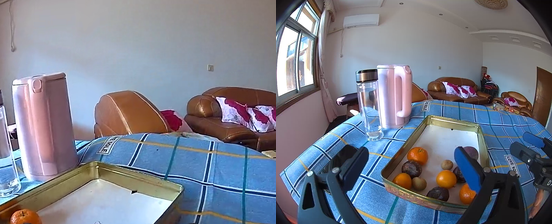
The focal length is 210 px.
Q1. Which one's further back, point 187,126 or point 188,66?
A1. point 188,66

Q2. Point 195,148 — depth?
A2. approx. 0.43 m

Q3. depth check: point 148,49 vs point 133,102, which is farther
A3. point 148,49

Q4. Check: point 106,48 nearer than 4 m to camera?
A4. yes

